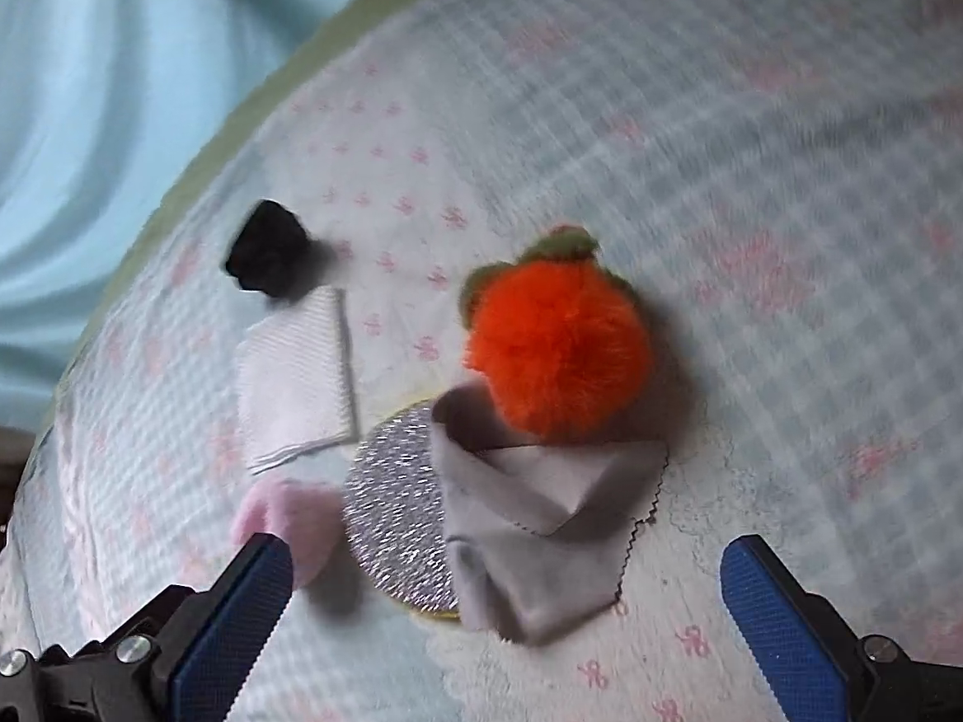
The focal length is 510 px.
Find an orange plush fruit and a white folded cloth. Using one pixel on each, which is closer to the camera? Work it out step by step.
Orange plush fruit: at (557, 357), depth ≈ 17.6 cm
White folded cloth: at (298, 382), depth ≈ 30.1 cm
Compare the depths: 17.6 < 30.1
Closer: orange plush fruit
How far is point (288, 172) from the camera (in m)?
0.356
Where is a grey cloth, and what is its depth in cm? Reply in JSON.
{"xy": [537, 518], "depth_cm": 20.1}
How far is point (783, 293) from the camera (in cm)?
19.2
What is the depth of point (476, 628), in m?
0.204
